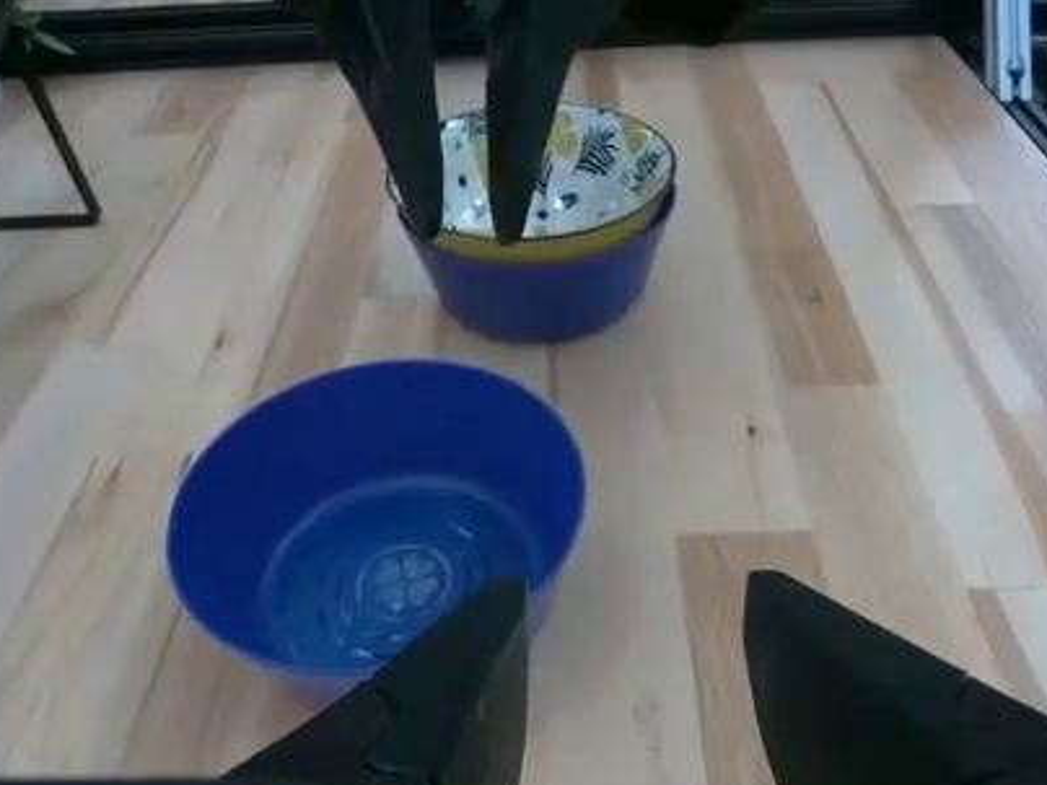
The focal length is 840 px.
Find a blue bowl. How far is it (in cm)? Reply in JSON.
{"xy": [524, 304], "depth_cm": 33.9}
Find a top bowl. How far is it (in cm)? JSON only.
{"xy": [610, 161], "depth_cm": 38.8}
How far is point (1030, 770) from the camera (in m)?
0.059
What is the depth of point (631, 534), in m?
0.287
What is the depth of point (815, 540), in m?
0.282
